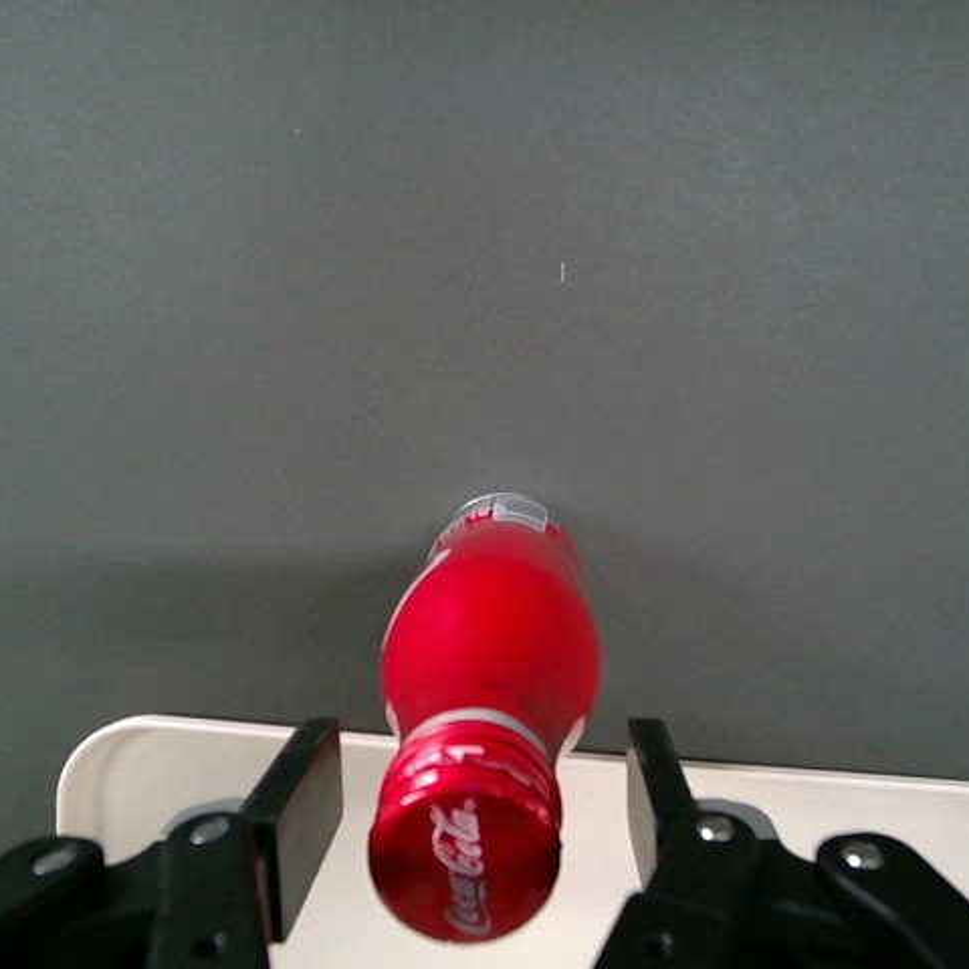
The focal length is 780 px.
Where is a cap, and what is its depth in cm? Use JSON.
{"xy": [465, 848], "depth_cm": 10.4}
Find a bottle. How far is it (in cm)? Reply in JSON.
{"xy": [493, 657], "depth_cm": 14.7}
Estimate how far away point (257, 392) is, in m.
0.272
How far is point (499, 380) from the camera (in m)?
0.273
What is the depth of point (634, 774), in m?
0.132
